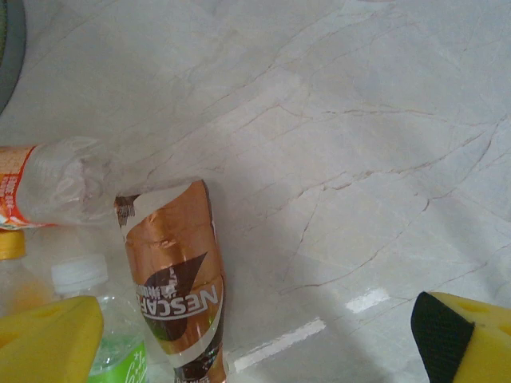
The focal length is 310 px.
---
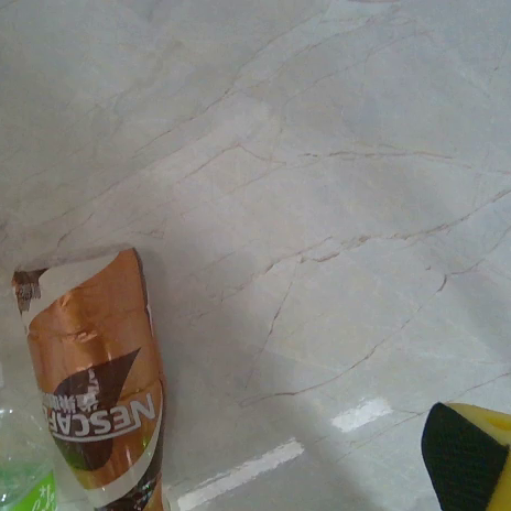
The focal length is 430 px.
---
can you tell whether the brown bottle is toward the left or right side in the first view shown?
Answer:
Left
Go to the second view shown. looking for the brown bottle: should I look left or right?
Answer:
Left
